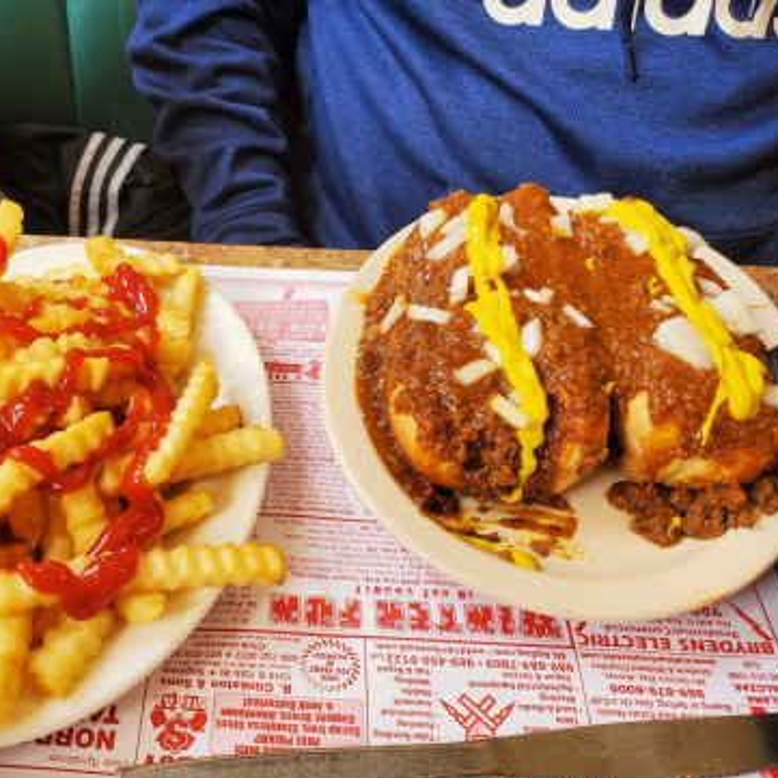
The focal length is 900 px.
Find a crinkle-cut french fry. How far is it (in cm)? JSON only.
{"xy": [156, 574], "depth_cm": 26.7}
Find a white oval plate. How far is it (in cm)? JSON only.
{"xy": [602, 526], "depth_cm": 31.0}
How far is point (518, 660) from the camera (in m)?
0.295
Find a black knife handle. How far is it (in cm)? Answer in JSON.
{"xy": [300, 772], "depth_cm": 26.0}
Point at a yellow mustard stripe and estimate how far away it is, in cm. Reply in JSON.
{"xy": [503, 328], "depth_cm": 30.9}
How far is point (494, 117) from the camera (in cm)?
44.0
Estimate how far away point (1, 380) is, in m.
0.283
